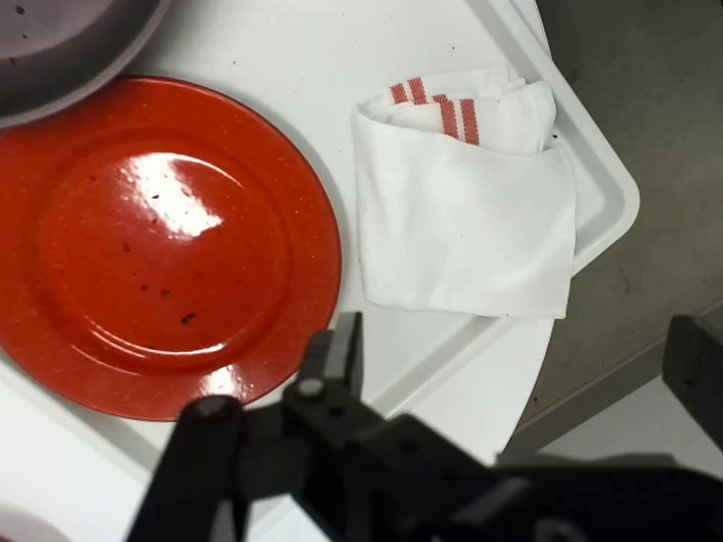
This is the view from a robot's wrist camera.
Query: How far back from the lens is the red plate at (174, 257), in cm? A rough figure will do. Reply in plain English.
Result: The estimated depth of the red plate at (174, 257) from the camera is 43 cm.
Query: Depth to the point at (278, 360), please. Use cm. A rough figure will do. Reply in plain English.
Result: The range from the camera to the point at (278, 360) is 44 cm.
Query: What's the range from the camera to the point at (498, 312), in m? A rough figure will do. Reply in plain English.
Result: The range from the camera to the point at (498, 312) is 0.44 m.
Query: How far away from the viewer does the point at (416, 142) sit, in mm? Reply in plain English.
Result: Looking through the camera, the point at (416, 142) is about 396 mm away.
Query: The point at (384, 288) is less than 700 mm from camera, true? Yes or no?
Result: yes
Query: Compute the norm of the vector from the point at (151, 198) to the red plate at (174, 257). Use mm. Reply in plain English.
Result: In the real scene, the point at (151, 198) and the red plate at (174, 257) are separated by 46 mm, point to point.
